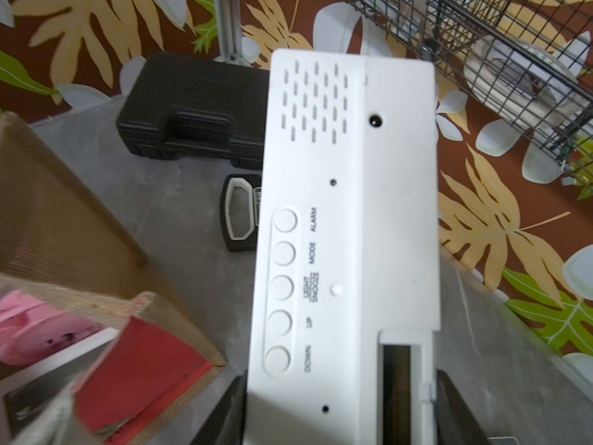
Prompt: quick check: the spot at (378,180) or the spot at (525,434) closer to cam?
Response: The spot at (378,180)

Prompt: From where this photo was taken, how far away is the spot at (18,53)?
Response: 48.3 cm

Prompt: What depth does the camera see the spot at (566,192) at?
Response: 30.9 cm

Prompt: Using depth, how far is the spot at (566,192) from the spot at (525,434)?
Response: 29.7 cm

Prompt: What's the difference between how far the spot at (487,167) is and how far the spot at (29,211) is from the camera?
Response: 17.2 cm

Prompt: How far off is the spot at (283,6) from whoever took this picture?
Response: 52.2 cm

